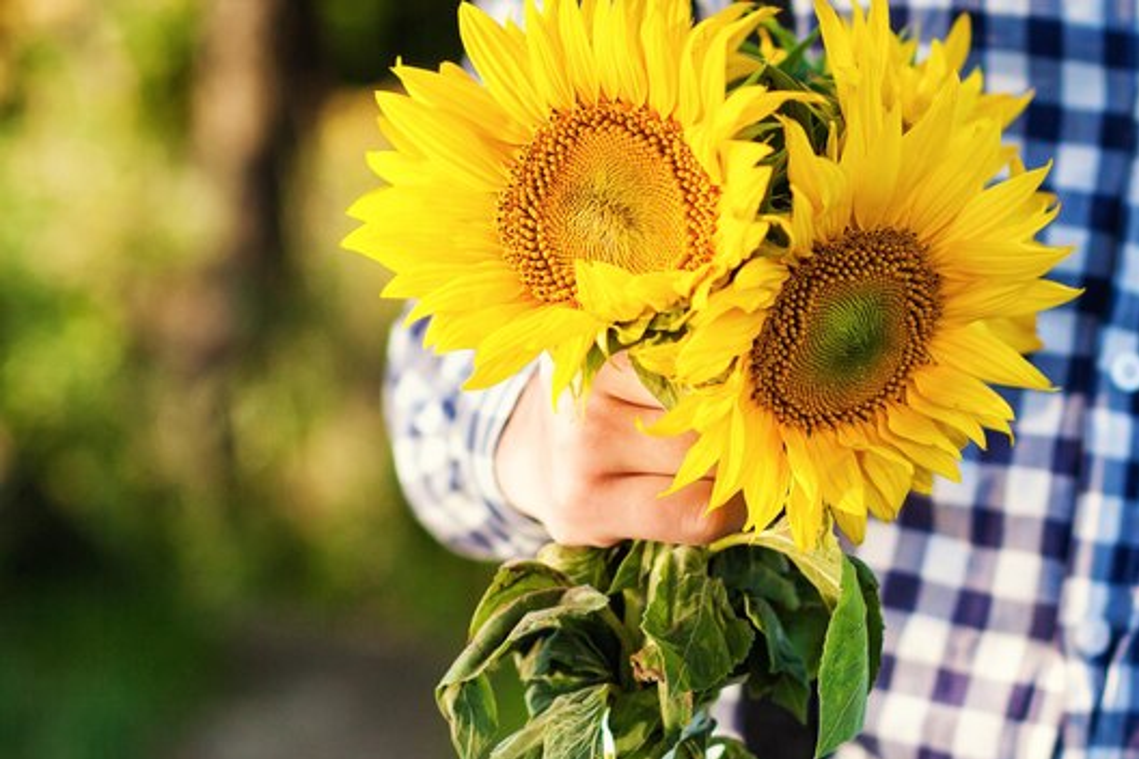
the green leaf at [844, 669] vs point [1114, 52], which is further away
a) the green leaf at [844, 669]
b) point [1114, 52]
Answer:
b
Determine the distance from point [1114, 52] to the sunflower at [870, 318].
a) 35 centimeters
b) 22 centimeters
c) 14 centimeters
Answer:
a
Find the distance between the sunflower at [870, 318] and the camera.
a) 86 centimeters
b) 50 centimeters
Answer:
a
